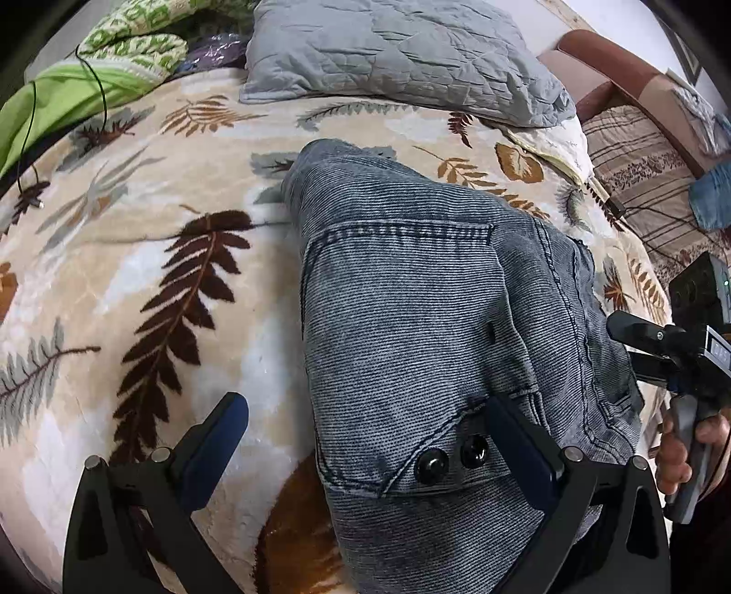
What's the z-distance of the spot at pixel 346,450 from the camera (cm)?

9.0cm from the camera.

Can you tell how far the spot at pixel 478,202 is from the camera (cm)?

13.0cm.

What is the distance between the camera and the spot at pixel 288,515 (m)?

Approximately 0.099m.

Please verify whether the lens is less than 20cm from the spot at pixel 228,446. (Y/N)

Y

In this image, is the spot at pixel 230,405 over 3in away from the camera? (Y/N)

Y

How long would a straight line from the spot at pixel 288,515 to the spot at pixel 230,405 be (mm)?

Close to 59mm.

